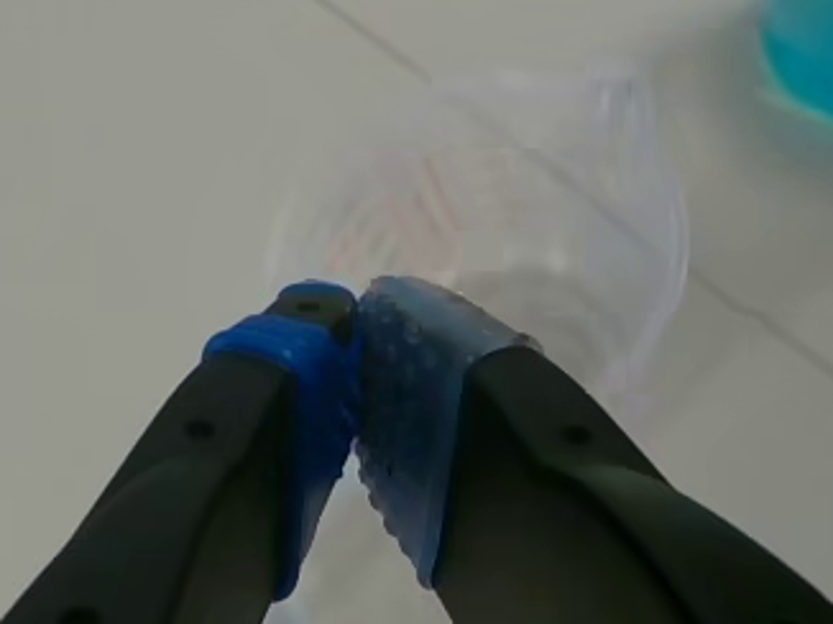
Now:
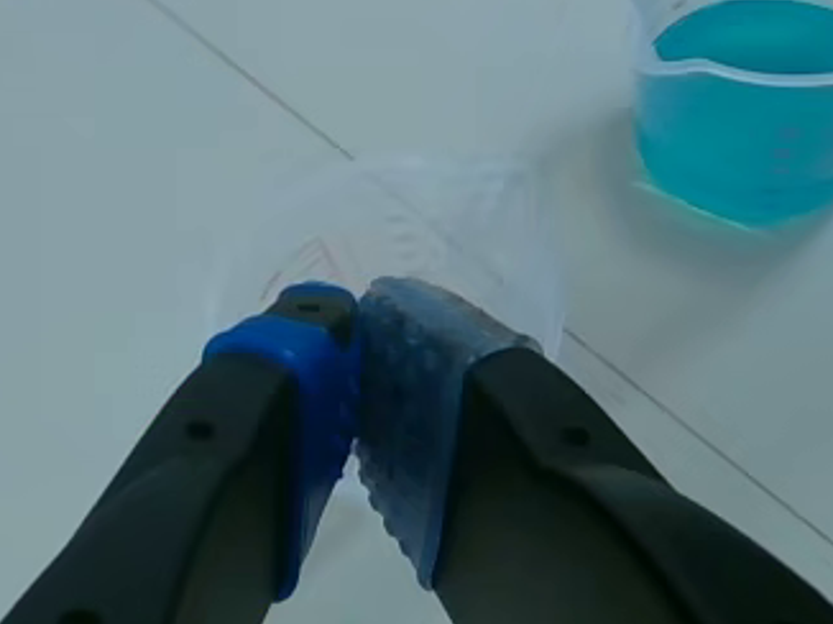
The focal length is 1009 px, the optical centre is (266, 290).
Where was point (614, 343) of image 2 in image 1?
[742, 277]
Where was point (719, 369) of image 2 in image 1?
out of view
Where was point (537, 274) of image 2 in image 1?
[650, 202]
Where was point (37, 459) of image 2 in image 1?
[100, 416]
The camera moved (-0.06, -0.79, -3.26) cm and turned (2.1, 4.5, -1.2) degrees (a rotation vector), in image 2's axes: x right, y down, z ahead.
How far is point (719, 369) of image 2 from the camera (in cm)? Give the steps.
In image 1: out of view, so can't triangulate
Estimated depth ≈ 31.9 cm
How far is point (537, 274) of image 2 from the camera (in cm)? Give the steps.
In image 1: (650, 202)
Lens distortion: small
Without the rotation = (650, 202) rotated by (-2.1, -4.5, 1.2) degrees = (562, 248)
Parallax in y = 248 - 274 = -26 px
Pixels from centre = 248 - 290 = -42 px
Depth = (focal length * move down - pixels from centre * move ahead) / parallax = (1009 * (-0.79) - (-42) * (-3.26)) / (-26) = (-797.11 - 136.92) / (-26) = -934.03 / (-26) = 35.9 cm
